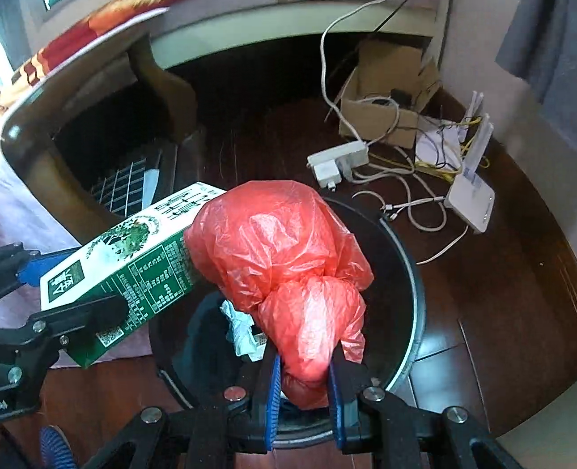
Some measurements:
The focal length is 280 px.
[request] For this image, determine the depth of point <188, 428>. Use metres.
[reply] 0.060 m
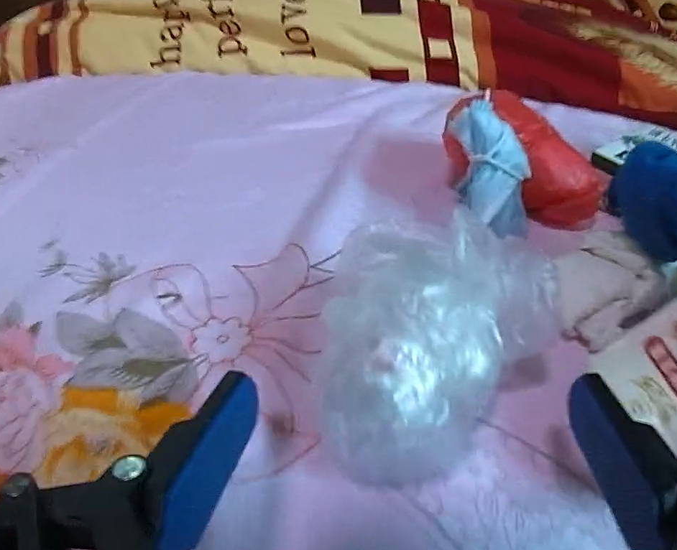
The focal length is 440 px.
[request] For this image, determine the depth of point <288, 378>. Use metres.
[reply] 0.159 m
